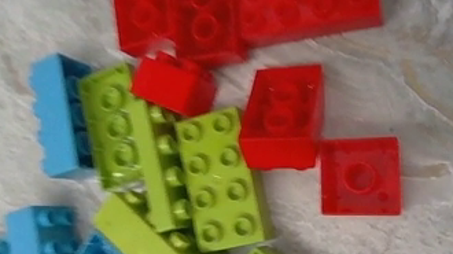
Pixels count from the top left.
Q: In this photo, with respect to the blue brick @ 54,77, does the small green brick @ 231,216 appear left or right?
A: Right.
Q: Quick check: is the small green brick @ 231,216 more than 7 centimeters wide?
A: Nope.
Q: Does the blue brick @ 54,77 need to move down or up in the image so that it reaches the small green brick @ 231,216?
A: Down.
